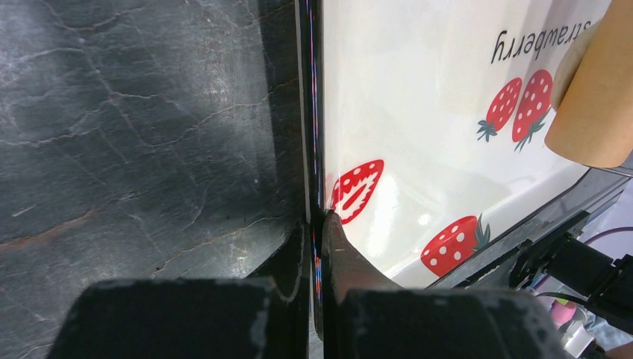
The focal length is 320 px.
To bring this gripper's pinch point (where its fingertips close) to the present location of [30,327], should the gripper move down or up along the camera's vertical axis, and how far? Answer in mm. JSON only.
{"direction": "down", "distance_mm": 29}

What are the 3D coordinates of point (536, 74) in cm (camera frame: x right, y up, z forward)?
(13.8, 6.9, 20.7)

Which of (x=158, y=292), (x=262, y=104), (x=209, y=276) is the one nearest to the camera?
(x=158, y=292)

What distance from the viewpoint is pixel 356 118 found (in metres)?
0.136

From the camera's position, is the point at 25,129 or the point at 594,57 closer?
the point at 25,129

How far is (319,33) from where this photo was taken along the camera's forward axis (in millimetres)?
108

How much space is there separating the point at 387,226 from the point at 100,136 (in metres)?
0.148

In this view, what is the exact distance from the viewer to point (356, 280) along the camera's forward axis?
8.0cm

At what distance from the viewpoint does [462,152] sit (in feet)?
0.655

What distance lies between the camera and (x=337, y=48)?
115 mm

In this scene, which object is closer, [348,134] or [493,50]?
[348,134]

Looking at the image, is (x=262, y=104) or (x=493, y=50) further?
(x=493, y=50)

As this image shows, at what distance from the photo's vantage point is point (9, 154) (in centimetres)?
8.0

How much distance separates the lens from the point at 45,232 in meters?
0.093

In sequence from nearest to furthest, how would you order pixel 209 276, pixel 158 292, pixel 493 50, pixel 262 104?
1. pixel 158 292
2. pixel 262 104
3. pixel 209 276
4. pixel 493 50

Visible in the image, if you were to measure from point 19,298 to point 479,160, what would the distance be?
23.8cm

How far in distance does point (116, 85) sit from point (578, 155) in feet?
0.744

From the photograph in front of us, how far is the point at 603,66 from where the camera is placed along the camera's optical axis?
16.5cm

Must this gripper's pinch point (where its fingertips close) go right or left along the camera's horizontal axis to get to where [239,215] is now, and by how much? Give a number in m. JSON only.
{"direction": "left", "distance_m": 0.031}

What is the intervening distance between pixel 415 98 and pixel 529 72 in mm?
104

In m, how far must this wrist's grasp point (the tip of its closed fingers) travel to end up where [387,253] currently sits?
0.076

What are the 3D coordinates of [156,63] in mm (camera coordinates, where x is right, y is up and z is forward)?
(-46, 32, 89)

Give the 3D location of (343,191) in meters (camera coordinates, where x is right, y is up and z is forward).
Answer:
(0.010, -0.005, 0.153)

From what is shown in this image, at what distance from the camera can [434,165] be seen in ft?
0.618

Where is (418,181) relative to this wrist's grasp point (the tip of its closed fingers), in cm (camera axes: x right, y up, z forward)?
(5.8, 1.8, 3.8)

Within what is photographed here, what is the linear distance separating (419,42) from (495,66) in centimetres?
6.7

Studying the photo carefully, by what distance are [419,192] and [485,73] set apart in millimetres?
74
